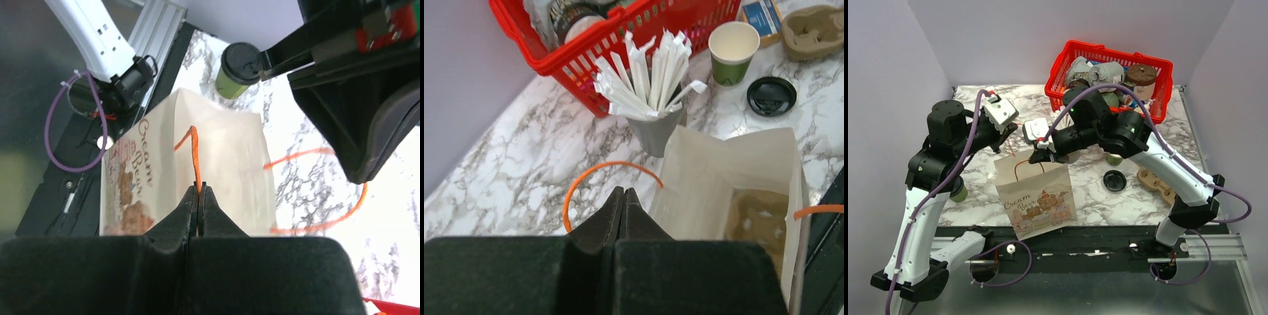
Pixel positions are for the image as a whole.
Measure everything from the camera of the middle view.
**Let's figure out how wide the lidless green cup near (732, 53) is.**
3.4 in

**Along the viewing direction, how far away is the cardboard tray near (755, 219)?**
16.3 in

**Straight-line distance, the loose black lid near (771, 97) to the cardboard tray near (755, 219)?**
10.3 in

